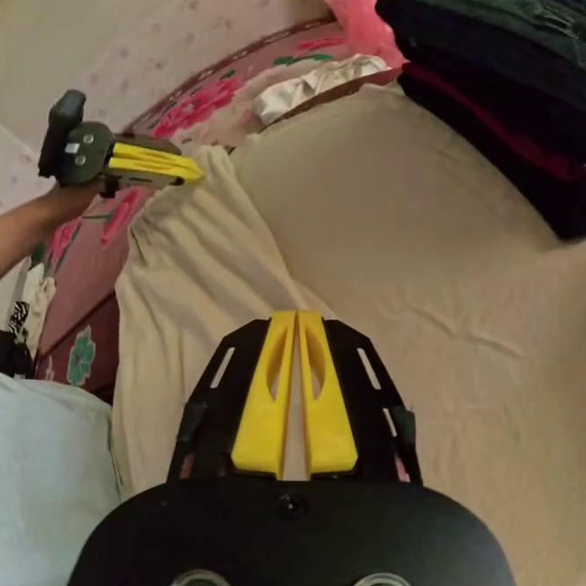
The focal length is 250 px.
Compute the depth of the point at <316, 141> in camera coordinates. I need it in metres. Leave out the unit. 0.370
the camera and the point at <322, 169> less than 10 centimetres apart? no
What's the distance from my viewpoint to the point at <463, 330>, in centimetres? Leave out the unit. 20.7
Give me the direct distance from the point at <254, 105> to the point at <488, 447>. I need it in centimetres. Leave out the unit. 84.3
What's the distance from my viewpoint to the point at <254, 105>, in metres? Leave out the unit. 0.583
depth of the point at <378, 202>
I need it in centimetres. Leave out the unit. 28.9
